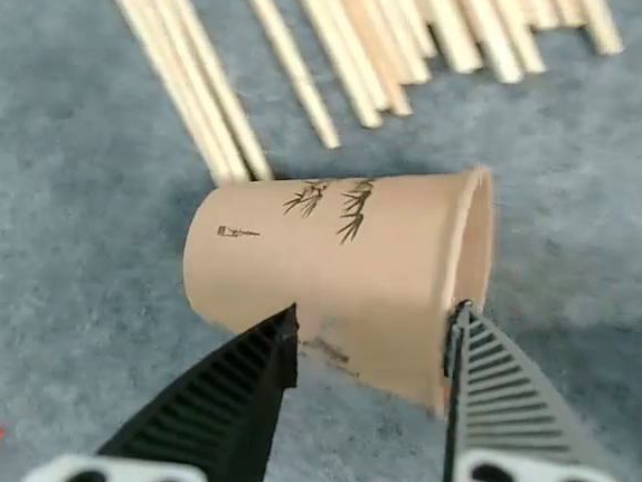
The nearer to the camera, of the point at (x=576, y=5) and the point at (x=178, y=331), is the point at (x=576, y=5).
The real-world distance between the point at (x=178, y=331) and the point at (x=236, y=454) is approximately 16.2 centimetres.
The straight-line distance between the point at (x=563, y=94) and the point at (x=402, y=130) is 5.2 centimetres.
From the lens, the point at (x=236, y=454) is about 8.6 centimetres away.
